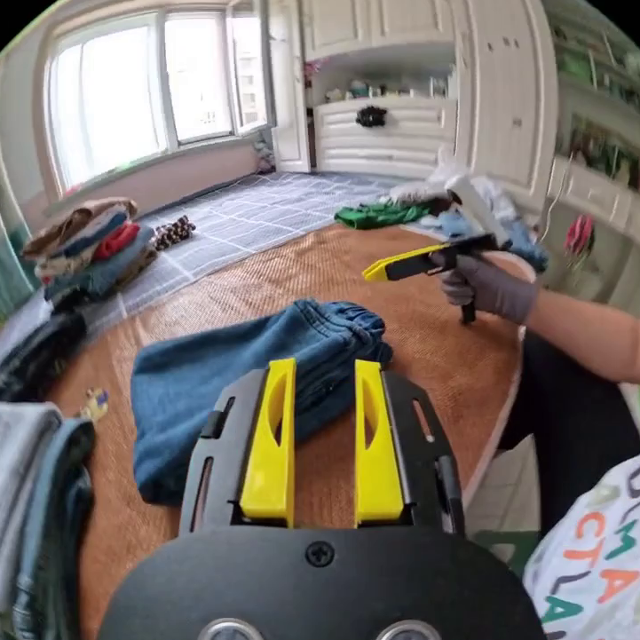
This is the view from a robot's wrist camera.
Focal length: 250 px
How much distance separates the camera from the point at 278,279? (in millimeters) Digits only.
721

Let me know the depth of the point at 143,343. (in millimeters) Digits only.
530

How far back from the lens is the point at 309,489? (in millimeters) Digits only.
257

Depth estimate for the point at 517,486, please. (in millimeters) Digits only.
702

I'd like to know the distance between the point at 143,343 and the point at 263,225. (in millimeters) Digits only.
874

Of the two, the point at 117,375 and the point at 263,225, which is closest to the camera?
point at 117,375

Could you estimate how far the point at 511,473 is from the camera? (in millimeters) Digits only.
755

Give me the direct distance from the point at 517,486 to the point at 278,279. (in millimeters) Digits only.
1280

